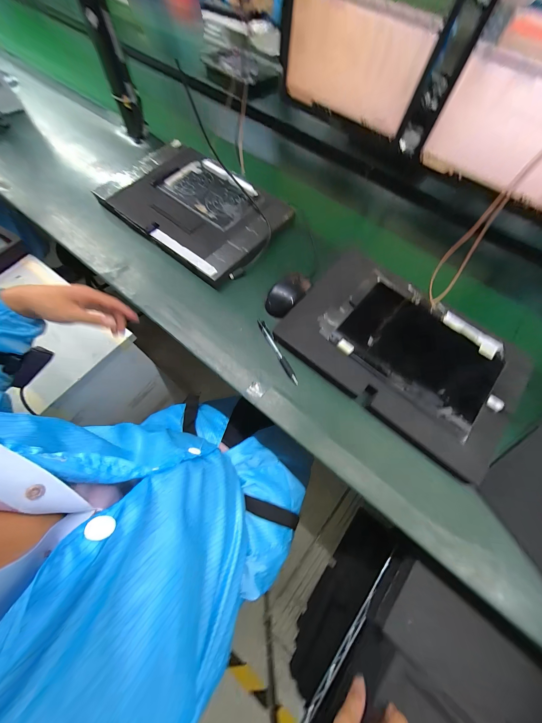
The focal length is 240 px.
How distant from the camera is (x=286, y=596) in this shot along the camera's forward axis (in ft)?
2.437

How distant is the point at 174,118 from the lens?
2.590 ft

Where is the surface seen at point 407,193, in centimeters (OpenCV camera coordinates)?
(37.2, -45.6, 64.9)

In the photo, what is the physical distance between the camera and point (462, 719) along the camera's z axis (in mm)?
326

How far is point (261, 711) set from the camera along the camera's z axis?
735mm

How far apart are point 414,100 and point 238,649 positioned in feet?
5.292

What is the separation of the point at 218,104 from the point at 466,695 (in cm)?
137.2

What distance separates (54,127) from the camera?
0.673 meters

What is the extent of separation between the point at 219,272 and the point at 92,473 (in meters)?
0.376

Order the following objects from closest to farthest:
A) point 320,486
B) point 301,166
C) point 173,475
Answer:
point 173,475, point 301,166, point 320,486

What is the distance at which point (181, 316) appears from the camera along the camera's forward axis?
44.1 centimetres

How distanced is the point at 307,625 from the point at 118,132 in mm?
1443

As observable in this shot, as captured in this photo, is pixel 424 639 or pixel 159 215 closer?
pixel 424 639

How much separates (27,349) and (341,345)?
0.514 m

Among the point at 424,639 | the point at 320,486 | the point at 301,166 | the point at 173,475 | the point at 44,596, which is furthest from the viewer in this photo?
the point at 320,486

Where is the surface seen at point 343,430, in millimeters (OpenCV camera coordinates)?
(133, 127, 439)

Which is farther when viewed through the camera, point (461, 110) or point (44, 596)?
point (461, 110)

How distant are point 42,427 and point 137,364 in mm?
431

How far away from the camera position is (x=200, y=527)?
0.978ft

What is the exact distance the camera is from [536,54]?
0.388m

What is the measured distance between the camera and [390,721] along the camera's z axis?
0.960 feet

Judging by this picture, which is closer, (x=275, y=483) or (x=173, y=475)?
(x=173, y=475)

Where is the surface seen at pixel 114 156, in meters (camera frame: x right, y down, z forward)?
(-0.418, -0.547, 0.636)
